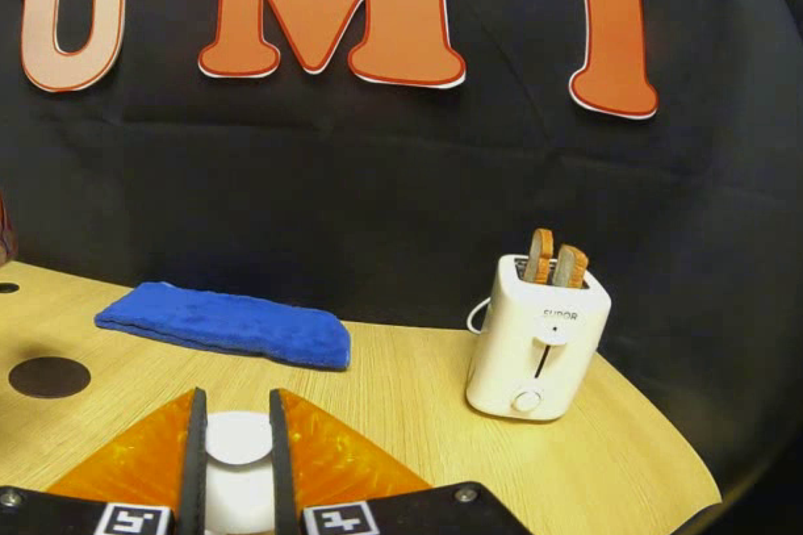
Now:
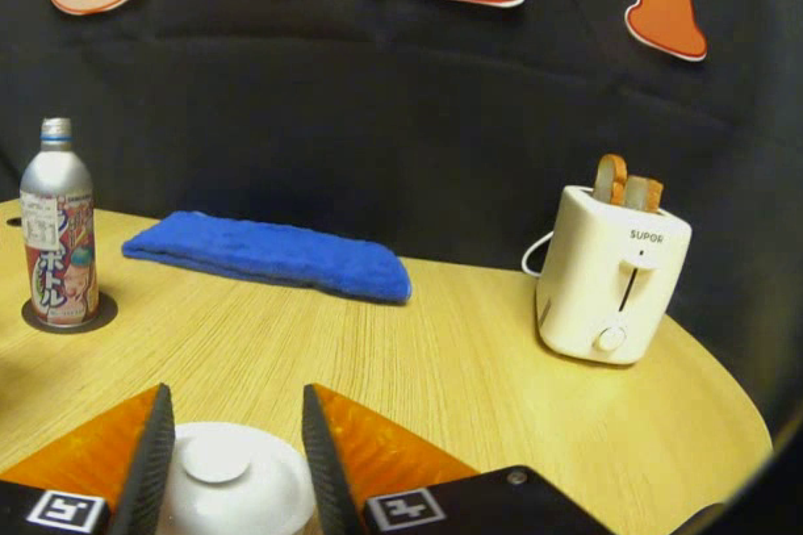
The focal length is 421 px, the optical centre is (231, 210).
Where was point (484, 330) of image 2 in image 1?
[416, 391]
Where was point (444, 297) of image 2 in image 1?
[384, 361]
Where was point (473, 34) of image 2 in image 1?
[414, 116]
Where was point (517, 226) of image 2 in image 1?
[460, 291]
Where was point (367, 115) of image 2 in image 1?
[313, 196]
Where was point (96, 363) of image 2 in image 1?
[75, 422]
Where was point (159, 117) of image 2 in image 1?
[127, 194]
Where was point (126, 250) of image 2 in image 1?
[99, 321]
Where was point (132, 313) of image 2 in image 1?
[103, 379]
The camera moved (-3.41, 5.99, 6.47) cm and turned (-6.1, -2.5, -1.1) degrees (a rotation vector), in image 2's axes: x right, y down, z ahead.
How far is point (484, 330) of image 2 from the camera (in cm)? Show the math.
Match in image 1: (416, 391)
Lens distortion: too large to triangulate
Estimated depth ≈ 37.7 cm
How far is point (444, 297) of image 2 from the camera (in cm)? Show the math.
Match in image 1: (384, 361)
Lens distortion: too large to triangulate
Estimated depth ≈ 46.1 cm
